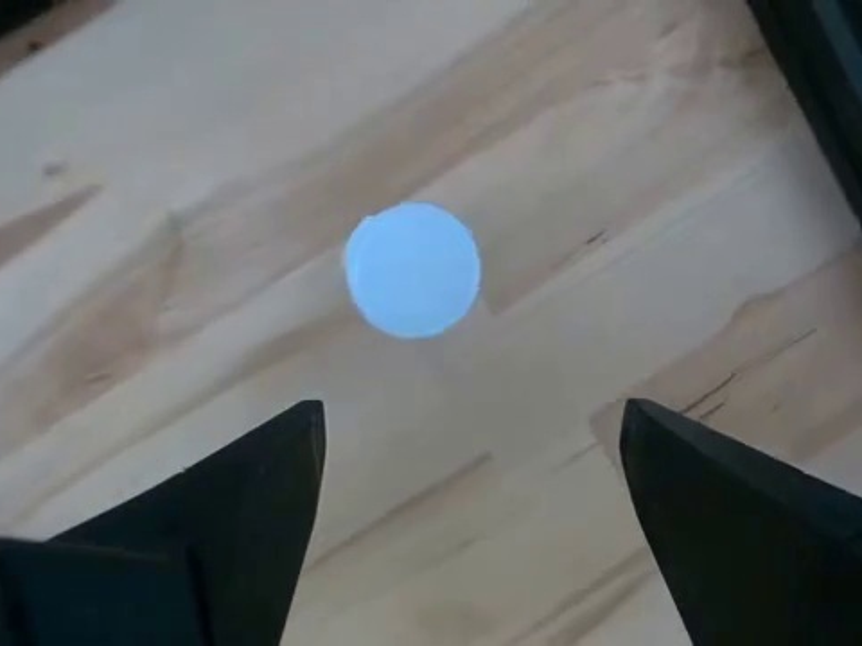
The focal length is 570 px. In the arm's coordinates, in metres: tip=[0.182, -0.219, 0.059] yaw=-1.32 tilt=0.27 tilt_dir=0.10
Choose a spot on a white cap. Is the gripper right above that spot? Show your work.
White cap: at (412, 268)
Where the gripper would land: (437, 365)
Error right in the picture ≈ -0.010 m
Error up in the picture ≈ 0.029 m
Picture right, in the arm's axes = (cos(yaw), sin(yaw)) = (cos(-1.32), sin(-1.32)) = (0.248, -0.969)
Picture up, in the arm's axes = (-sin(yaw), cos(yaw)) = (0.969, 0.248)
Move = error right × picture right + error up × picture up = -0.010 × (0.248, -0.969) + 0.029 × (0.969, 0.248) = (0.026, 0.017) m
Target = tip + move = (0.182, -0.219) + (0.026, 0.017) = (0.208, -0.202) m
Length of the move = √(0.026² + 0.017²) = 0.031 m
Lined up (within 0.02 m)? 0.031 ≥ 0.02, so no
